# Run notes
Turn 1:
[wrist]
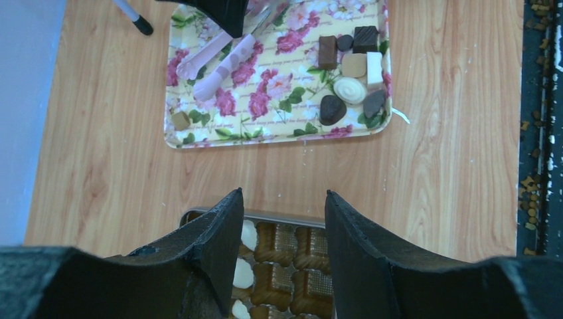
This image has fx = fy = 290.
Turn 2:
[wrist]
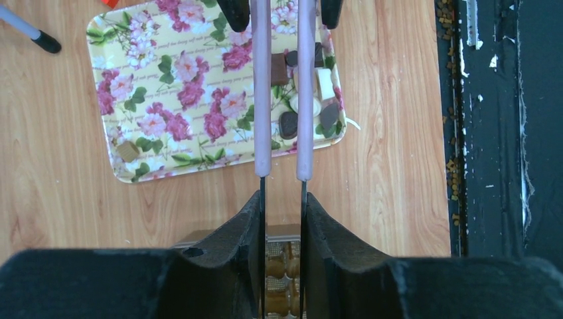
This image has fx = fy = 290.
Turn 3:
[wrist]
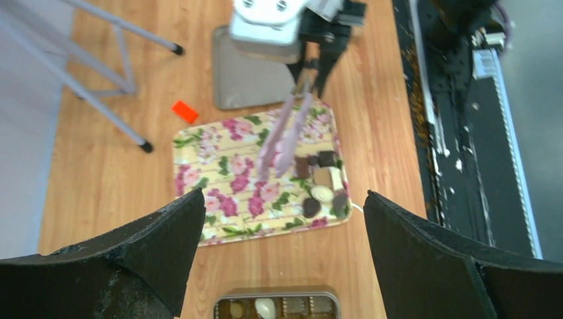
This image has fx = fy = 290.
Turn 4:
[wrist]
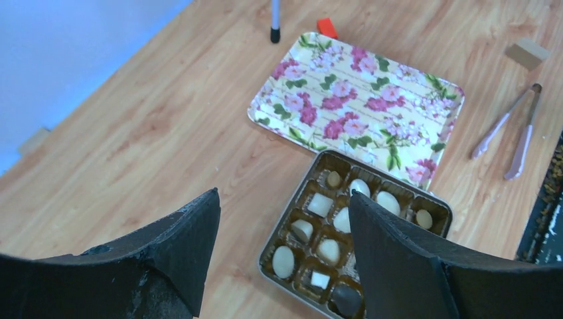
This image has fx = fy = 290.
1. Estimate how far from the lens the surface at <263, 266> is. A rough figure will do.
34 cm
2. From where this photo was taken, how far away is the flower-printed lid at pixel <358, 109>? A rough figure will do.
46 cm
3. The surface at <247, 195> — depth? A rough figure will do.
42 cm
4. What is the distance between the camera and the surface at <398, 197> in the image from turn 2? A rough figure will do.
35 cm
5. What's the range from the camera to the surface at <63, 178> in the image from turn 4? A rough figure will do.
46 cm
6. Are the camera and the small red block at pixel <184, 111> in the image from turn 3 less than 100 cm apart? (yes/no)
yes
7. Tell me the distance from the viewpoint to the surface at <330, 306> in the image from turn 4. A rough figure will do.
33 cm
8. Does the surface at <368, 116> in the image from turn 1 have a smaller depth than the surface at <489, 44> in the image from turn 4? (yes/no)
yes
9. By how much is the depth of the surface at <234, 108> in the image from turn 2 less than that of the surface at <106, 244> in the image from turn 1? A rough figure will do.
8 cm
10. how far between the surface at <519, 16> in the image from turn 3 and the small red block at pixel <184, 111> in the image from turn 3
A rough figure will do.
63 cm
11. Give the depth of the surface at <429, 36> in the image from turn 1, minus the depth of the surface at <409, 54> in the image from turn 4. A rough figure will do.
-20 cm
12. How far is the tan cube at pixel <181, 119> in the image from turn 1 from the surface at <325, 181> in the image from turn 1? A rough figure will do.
21 cm
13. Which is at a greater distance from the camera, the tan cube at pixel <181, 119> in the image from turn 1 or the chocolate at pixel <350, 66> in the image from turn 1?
the tan cube
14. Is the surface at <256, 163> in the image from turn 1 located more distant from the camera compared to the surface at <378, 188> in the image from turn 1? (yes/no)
yes
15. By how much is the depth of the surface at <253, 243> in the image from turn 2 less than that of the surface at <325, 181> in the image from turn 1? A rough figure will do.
24 cm
